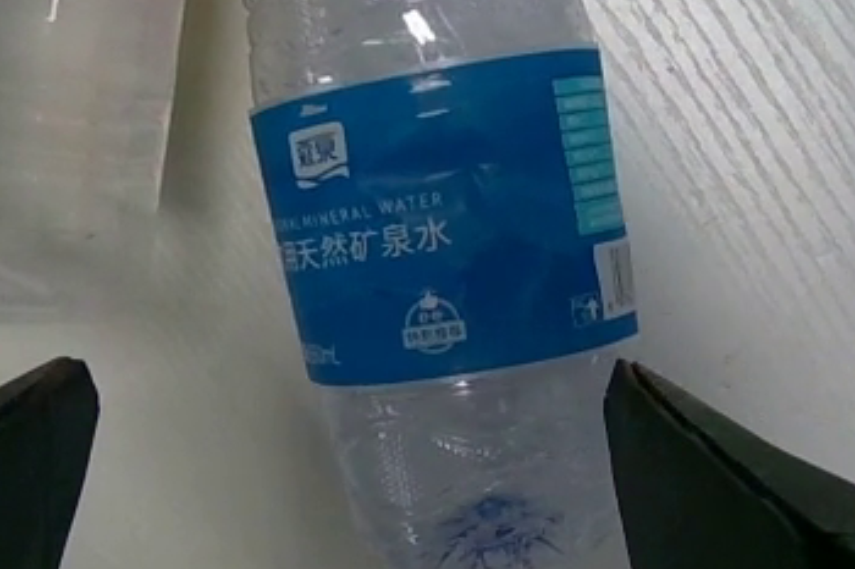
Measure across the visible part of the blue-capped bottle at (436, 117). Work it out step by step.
Actual size ≈ 7.7 cm
Edge pixels: (258, 145), (604, 92)
Size in pixels = √((604 − 258)² + (145 − 92)²) = 350 px
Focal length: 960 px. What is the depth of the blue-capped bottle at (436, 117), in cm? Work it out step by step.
Depth = focal length × actual size / size in pixels = 960 × 7.7 / 350 = 21.1 cm
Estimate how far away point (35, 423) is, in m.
0.126
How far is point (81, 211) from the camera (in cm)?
20.8
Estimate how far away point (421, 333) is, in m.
0.199
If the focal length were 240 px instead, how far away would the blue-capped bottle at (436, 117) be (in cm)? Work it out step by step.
Depth = focal length × actual size / size in pixels = 240 × 7.7 / 350 = 5.3 cm
